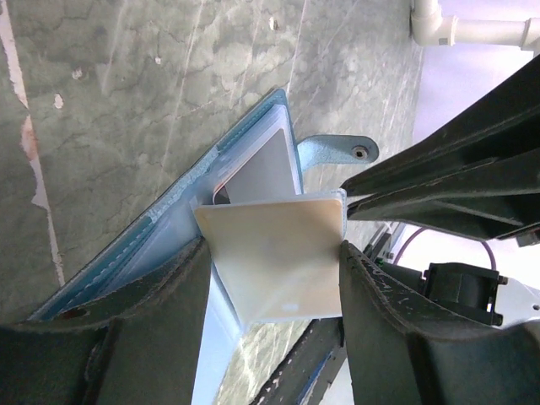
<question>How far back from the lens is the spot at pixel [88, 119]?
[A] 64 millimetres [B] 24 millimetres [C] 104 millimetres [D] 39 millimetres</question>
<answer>C</answer>
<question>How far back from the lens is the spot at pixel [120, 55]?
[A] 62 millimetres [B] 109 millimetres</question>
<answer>B</answer>
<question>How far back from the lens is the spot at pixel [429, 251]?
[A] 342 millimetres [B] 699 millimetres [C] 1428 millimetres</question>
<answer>B</answer>
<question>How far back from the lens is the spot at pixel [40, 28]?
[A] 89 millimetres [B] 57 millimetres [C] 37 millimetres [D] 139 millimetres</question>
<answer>A</answer>
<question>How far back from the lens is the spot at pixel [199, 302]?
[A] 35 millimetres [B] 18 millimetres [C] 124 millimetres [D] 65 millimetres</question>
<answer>C</answer>
